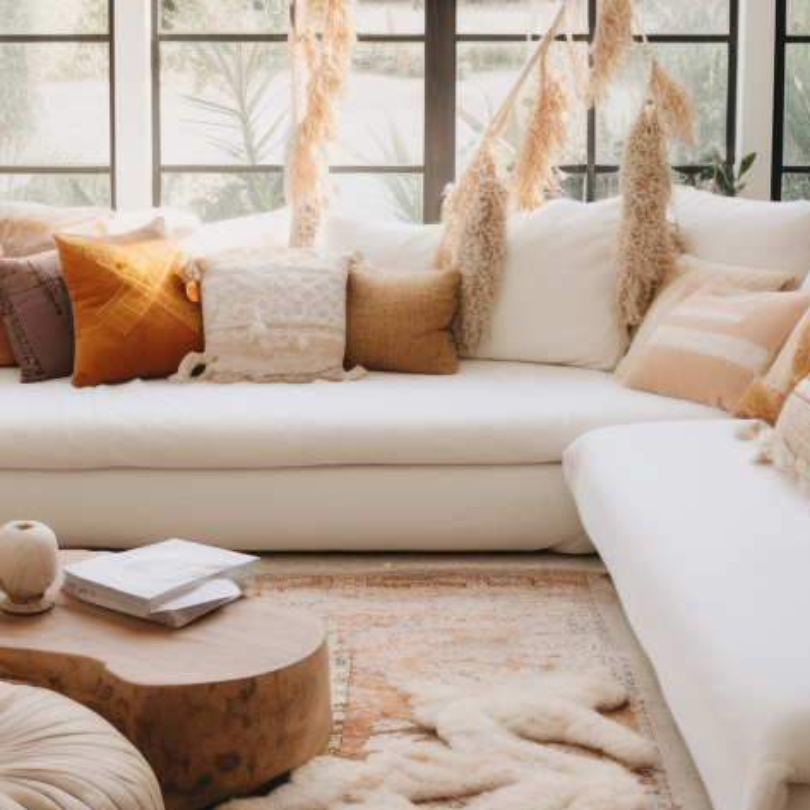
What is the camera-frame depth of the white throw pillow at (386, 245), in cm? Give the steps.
Edge pixels: (317, 235), (436, 249)
Real size parallel to the image plane ≈ 33.3 cm
Size in the image = √((436 − 317)² + (249 − 235)²) = 120 px
Focal length ≈ 1680 px
Distance = focal length × real size / size in the image = 1680 × 33.3 / 120 = 466.2 cm
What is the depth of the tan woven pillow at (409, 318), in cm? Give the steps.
Edge pixels: (346, 310), (455, 310)
Real size parallel to the image plane ≈ 28.5 cm
Size in the image = 455 − 346 = 109 px
Distance = focal length × real size / size in the image = 1680 × 28.5 / 109 = 439.3 cm
